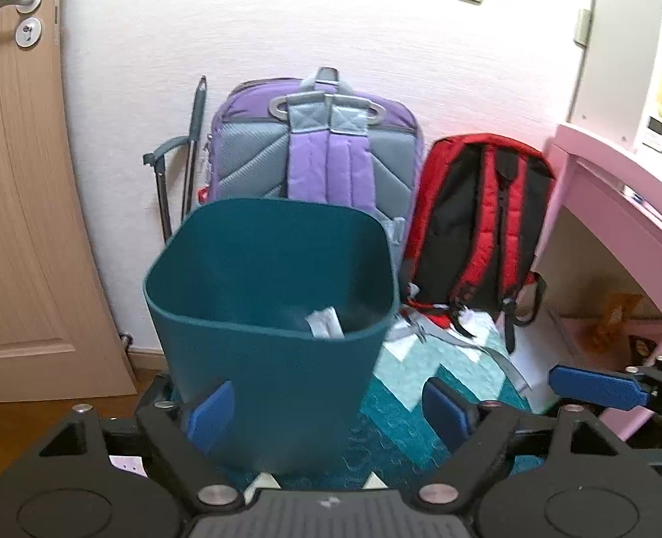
How far into the scene is the pink desk near <634, 200>, counting from the camera? Give it in cm. Roughly is fine. Tell me briefly.
The pink desk near <634, 200> is at a depth of 47 centimetres.
Let me know the depth of the red backpack near <478, 210>. Give it in cm. Roughly is fine. Tell me briefly.
Along the camera's viewing axis, the red backpack near <478, 210> is 65 centimetres out.
What's the camera's distance to the teal waste bin near <272, 361>? Give it in cm. Roughly is fine. Tell me briefly.
The distance between the lens and the teal waste bin near <272, 361> is 29 centimetres.
